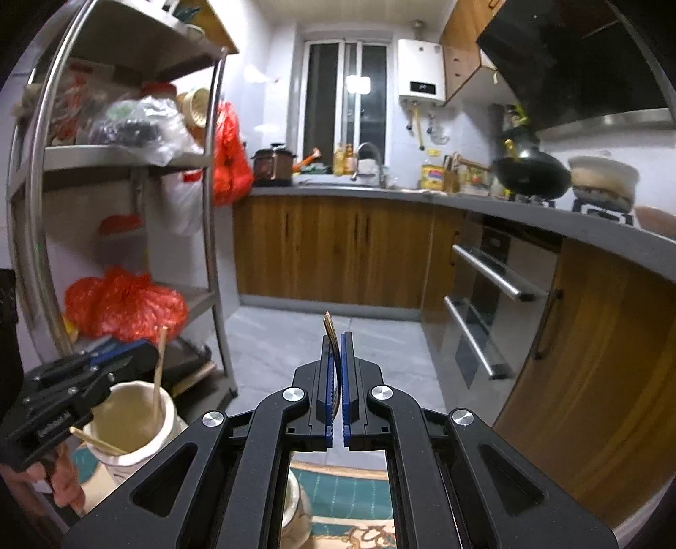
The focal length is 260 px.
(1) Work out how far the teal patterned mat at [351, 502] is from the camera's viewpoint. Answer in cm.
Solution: 18.2
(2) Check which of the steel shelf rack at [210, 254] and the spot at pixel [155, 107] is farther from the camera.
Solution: steel shelf rack at [210, 254]
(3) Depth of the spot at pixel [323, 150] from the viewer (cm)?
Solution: 193.4
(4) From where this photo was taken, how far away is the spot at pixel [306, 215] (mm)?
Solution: 1447
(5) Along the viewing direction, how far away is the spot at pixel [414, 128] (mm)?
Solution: 1663
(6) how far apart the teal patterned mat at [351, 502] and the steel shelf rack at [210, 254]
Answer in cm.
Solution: 75.0
